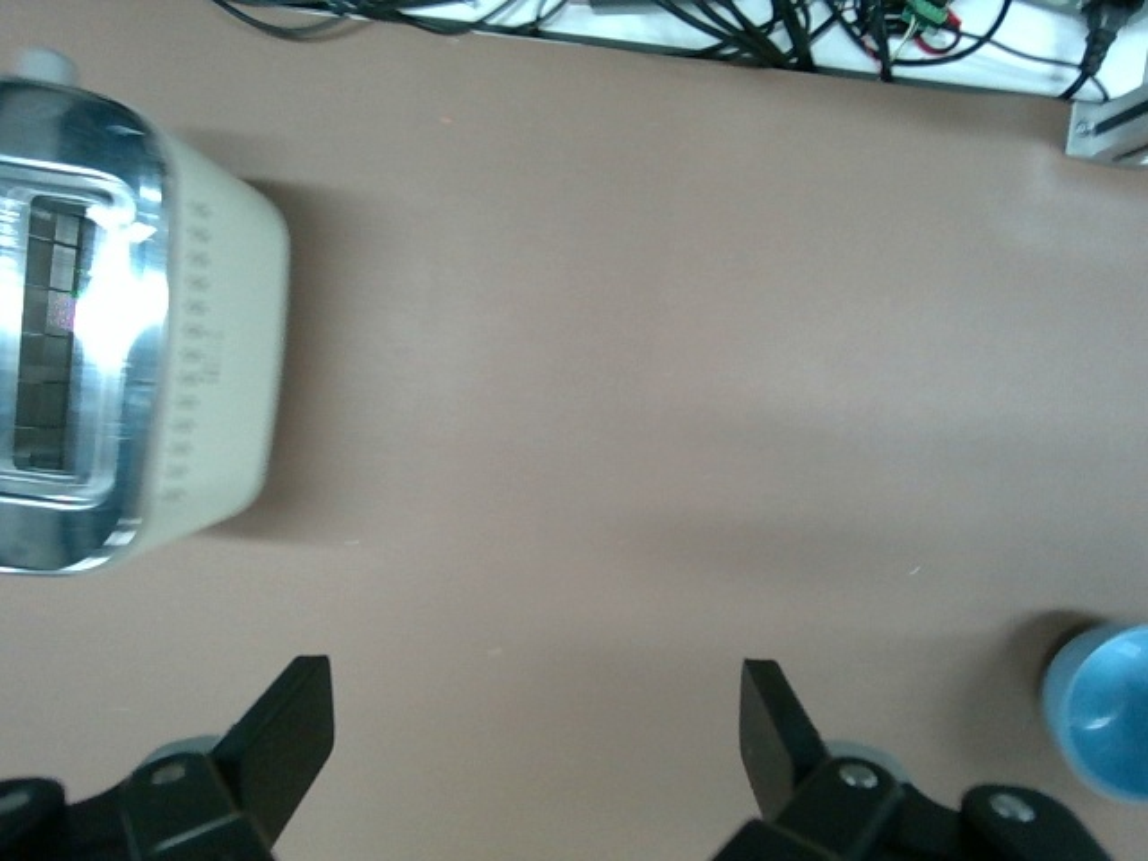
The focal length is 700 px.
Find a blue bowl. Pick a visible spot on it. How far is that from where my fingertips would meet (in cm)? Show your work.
Where the fingertips would meet: at (536, 701), depth ≈ 16.4 cm
Blue bowl: at (1104, 713), depth ≈ 55.2 cm
Forward = object depth − fingertip depth = 55.2 − 16.4 = 38.8 cm
Right of the fingertips ≈ 43.0 cm
Down from the fingertips ≈ 15.8 cm
Total distance = √(forward² + right² + down²) = √(38.8² + 43.0² + 15.8²) = 60.0 cm
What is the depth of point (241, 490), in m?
0.466
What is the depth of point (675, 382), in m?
0.533
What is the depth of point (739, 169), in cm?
52.4
